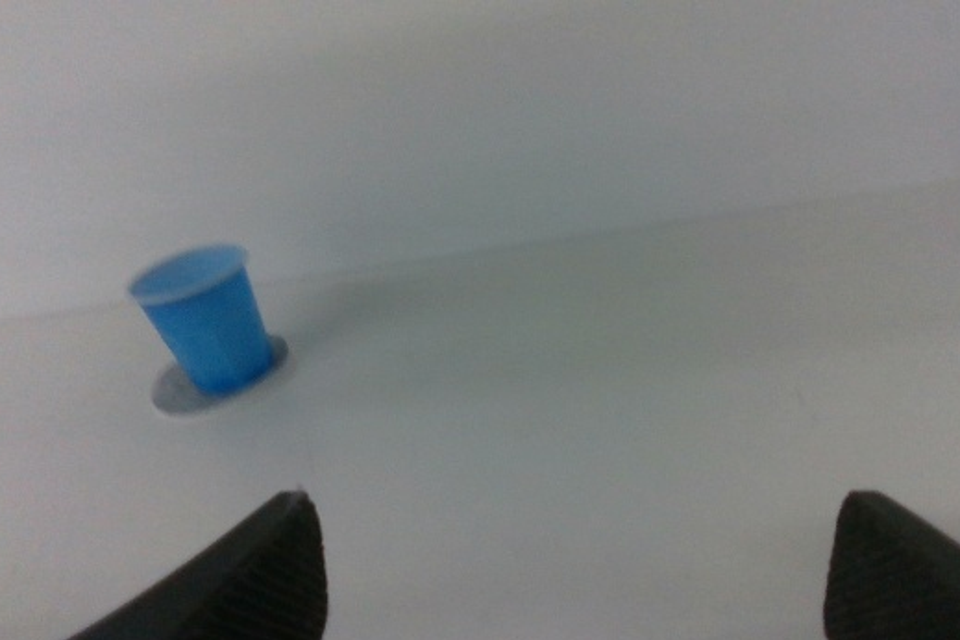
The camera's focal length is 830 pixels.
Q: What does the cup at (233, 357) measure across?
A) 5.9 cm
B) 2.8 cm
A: A
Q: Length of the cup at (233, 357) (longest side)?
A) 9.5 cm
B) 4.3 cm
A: A
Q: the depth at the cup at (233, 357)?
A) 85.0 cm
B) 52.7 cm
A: B
